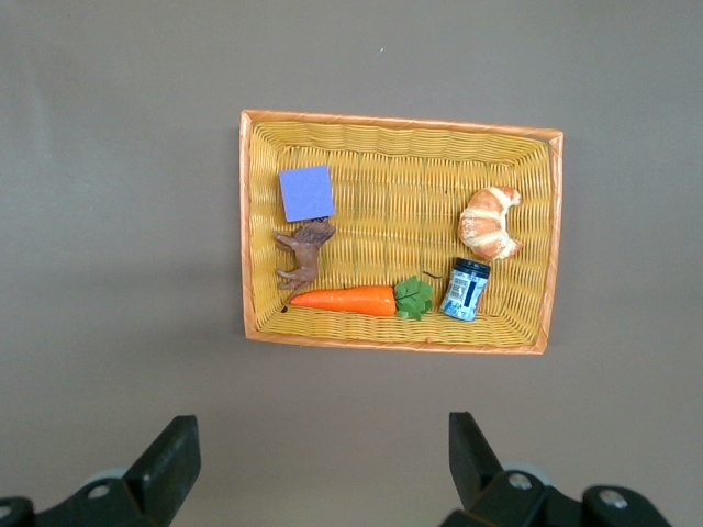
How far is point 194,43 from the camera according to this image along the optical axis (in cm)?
55.2

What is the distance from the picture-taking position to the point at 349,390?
61.0cm

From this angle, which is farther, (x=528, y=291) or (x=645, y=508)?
(x=528, y=291)

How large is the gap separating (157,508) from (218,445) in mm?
554

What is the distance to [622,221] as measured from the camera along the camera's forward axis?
0.591 m

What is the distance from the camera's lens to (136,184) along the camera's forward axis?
571 mm

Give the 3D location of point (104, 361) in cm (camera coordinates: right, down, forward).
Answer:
(-35.3, 13.7, 59.7)

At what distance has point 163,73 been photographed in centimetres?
55.5

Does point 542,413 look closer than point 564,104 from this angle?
No

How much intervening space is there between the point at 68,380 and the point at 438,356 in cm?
52.9

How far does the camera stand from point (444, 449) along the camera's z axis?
0.624 m

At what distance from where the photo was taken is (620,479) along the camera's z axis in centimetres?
63.7

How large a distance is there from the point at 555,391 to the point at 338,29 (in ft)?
1.935

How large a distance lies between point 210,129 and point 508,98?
0.401 metres

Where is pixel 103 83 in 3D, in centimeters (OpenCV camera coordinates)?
(-33.0, -23.9, 55.5)

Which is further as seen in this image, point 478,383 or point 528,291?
point 478,383

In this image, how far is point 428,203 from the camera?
579 millimetres

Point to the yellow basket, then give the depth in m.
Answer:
[395,124], 0.497 m
